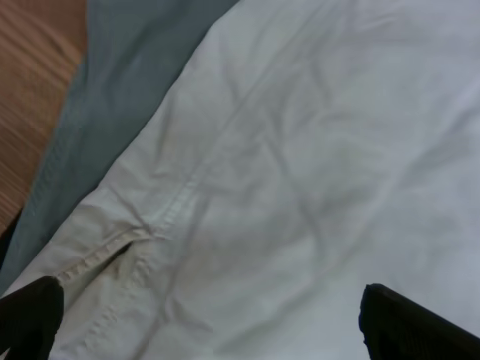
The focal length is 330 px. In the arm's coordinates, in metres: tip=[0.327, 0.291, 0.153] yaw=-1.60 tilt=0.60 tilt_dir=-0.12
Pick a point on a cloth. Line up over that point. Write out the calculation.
Cloth: pixel (320, 175)
Going straight down, the gripper lands at: (200, 257)
Gap right in the image ≈ 0.081 m
Gap up in the image ≈ 0.057 m
Image right, in the arm's axes = (cos(yaw), sin(yaw)) = (cos(-1.60), sin(-1.60)) = (-0.029, -1.000)
Image up, in the arm's axes = (-sin(yaw), cos(yaw)) = (1.000, -0.029)
Move = gap right · image right + gap up · image up = 0.081 · (-0.029, -1.000) + 0.057 · (1.000, -0.029) = (0.055, -0.083) m
Goal = tip + move = (0.327, 0.291) + (0.055, -0.083) = (0.382, 0.208) m
Length of the move = √(0.055² + (-0.083)²) = 0.100 m
Lined up before moving (within 0.02 m)? 0.100 ≥ 0.02, so no
